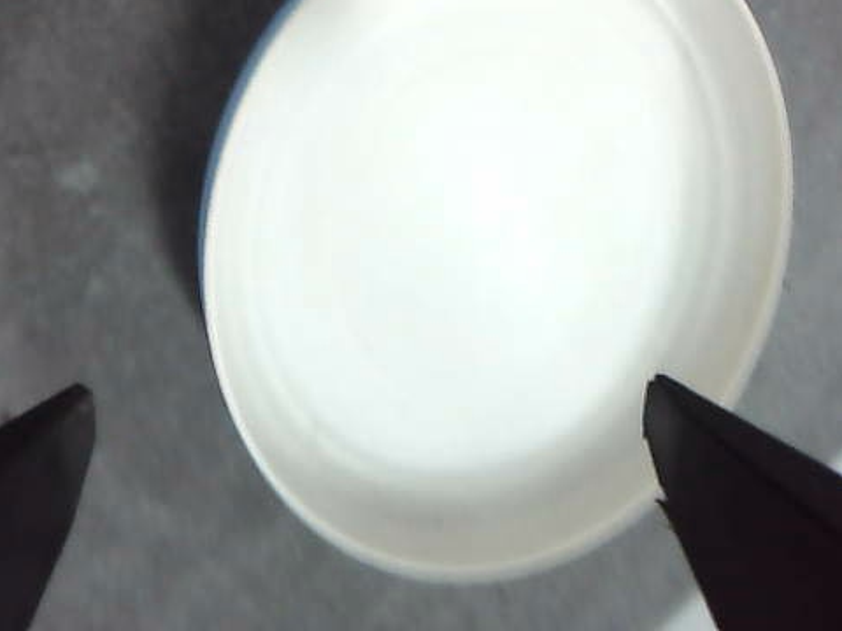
lens-to-white plate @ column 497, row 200 distance:
26cm
sideways offset of the white plate from fingertips:
right 4cm
